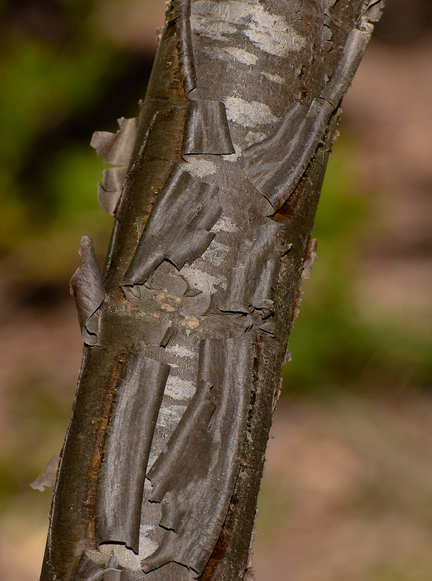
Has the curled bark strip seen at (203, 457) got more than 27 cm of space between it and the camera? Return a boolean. false
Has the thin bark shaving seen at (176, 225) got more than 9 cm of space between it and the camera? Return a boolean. true
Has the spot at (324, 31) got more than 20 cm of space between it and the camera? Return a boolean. false
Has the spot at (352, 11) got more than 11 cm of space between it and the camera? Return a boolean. true
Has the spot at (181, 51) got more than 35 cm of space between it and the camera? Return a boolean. false
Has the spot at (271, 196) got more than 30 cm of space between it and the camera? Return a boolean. false
